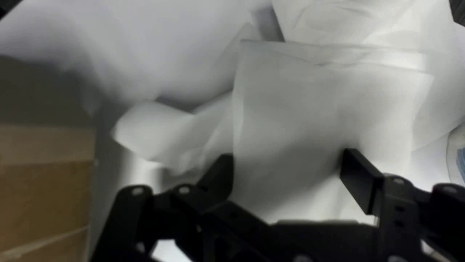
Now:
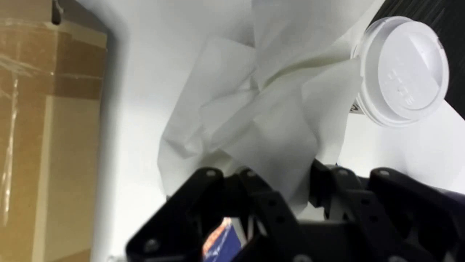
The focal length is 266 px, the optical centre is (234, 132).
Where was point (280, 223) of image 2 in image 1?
on the gripper
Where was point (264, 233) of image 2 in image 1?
on the gripper
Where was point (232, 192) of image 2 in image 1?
on the gripper
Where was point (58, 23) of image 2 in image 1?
out of view
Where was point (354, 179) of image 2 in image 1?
on the gripper
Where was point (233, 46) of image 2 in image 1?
[336, 116]
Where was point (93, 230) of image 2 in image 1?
out of view
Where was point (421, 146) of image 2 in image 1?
out of view
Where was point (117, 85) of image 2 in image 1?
hidden
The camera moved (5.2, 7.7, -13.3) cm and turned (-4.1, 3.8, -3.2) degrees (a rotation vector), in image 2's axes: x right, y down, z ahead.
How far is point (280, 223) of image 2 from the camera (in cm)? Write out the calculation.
Match in image 1: it moves with the camera, so can't triangulate
Estimated depth: about 8.6 cm
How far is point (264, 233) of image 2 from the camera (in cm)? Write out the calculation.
Match in image 1: it moves with the camera, so can't triangulate
Estimated depth: about 8.2 cm
